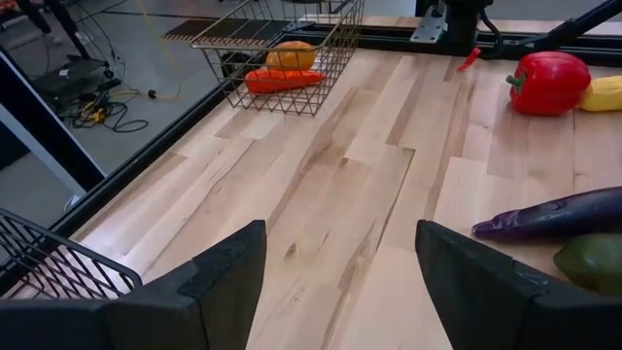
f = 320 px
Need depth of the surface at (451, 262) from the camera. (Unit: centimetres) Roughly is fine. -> approximately 8 cm
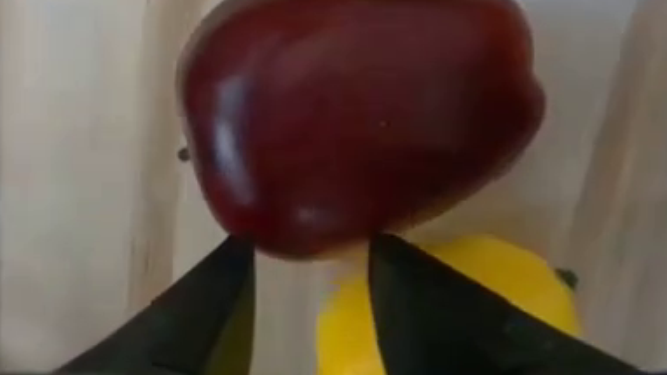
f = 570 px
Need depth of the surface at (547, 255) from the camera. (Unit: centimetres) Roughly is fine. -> approximately 17 cm
